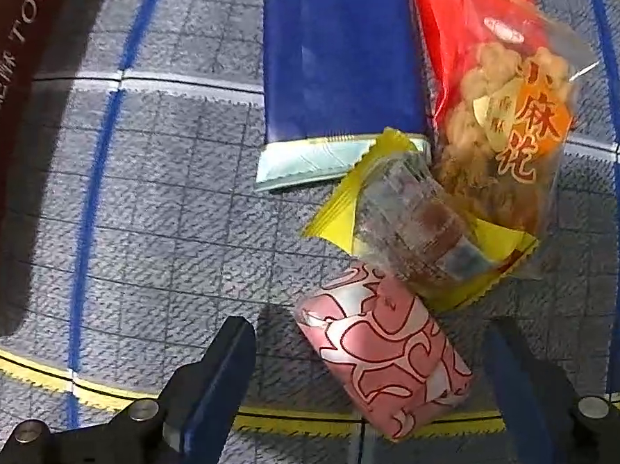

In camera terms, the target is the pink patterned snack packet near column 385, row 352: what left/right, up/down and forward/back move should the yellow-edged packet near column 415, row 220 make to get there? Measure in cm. Left 0.7 cm, then down 3.6 cm, then forward 0.3 cm
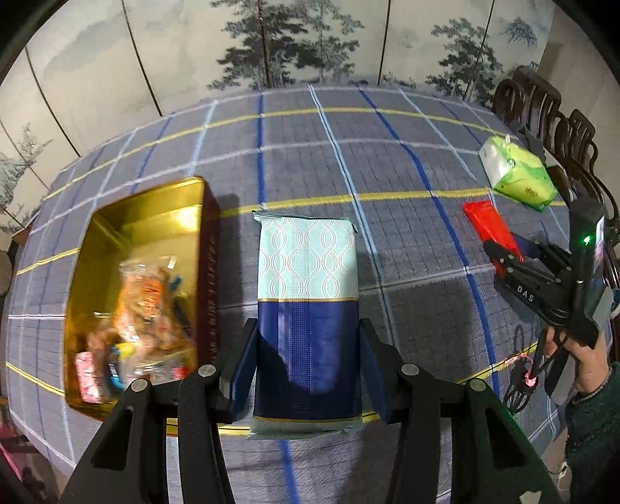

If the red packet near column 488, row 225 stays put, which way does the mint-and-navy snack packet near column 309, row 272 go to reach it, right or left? Right
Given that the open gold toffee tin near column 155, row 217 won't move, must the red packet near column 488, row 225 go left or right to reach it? Left
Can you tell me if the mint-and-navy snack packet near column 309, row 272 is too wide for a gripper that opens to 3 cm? Yes
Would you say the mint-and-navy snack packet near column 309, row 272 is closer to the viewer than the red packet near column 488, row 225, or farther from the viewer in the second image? Closer
